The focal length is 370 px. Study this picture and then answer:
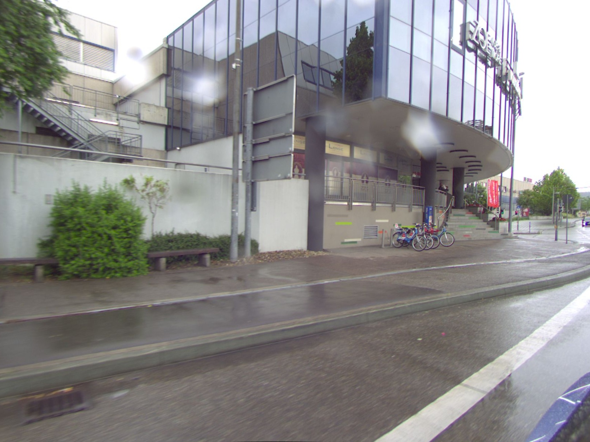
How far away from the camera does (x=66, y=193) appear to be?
797 cm

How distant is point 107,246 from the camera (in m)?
8.13

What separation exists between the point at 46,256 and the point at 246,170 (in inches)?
233

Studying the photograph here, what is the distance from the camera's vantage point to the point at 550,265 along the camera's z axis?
1154 cm

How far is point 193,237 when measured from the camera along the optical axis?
10708mm

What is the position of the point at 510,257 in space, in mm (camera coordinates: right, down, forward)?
(8258, 1334, 14512)

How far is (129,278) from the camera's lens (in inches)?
321

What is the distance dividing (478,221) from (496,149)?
6.27 meters

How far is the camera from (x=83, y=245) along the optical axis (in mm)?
7732

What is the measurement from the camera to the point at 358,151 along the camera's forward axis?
19295 mm

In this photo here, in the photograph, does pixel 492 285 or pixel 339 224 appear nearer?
pixel 492 285

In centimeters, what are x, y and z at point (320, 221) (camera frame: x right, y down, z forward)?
(98, 3, 1404)

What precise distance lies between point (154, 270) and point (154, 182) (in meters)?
2.29

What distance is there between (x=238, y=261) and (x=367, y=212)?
297 inches

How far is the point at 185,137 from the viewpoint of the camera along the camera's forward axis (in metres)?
23.4

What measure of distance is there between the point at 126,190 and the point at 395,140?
13557 millimetres

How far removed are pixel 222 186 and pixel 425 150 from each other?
14.2m

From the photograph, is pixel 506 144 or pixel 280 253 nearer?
pixel 280 253

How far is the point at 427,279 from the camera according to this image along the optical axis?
27.4ft

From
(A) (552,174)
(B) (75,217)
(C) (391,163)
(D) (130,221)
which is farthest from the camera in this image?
(A) (552,174)

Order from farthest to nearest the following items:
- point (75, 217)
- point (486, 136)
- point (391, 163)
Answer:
point (391, 163) → point (486, 136) → point (75, 217)

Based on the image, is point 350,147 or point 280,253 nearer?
point 280,253

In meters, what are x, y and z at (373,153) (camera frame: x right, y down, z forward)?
(4.30, -3.56, 20.28)
